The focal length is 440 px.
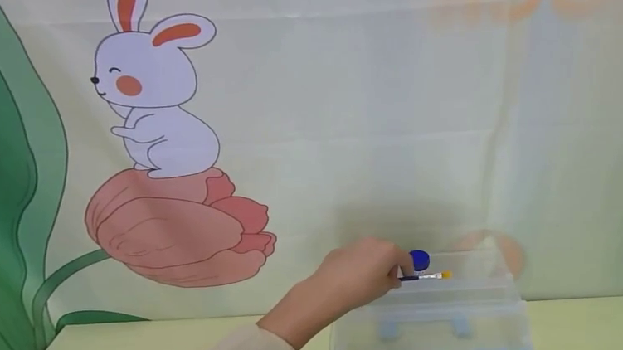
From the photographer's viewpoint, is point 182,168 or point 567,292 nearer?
point 182,168

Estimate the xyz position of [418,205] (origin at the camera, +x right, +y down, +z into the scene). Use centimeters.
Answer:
(14.5, 4.6, 59.3)

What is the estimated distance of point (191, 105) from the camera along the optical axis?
1.743ft

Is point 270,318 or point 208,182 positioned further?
point 208,182

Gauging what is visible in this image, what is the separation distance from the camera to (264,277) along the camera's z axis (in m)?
0.680

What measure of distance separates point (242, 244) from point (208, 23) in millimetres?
322

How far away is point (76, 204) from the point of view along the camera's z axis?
619mm

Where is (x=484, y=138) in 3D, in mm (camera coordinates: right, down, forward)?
(216, -52, 534)

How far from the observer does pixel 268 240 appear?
64.0 centimetres

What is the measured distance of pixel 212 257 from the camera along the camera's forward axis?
0.662m

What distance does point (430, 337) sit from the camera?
643mm

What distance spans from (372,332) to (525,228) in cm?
28.8

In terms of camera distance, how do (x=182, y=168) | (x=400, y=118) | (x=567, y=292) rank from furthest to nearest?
(x=567, y=292), (x=182, y=168), (x=400, y=118)

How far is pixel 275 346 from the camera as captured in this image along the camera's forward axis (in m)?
0.369

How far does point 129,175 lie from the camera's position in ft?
1.924

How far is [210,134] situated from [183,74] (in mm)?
79

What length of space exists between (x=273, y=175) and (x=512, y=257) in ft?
1.257

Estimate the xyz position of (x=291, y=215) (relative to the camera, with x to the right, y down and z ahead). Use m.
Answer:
(-0.025, 0.060, 0.610)

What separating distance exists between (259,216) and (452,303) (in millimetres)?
325

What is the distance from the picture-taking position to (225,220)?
622mm

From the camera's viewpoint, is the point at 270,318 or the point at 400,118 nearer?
the point at 270,318

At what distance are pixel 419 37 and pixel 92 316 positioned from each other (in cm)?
67.5

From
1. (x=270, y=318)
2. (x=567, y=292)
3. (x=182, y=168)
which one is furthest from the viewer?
(x=567, y=292)
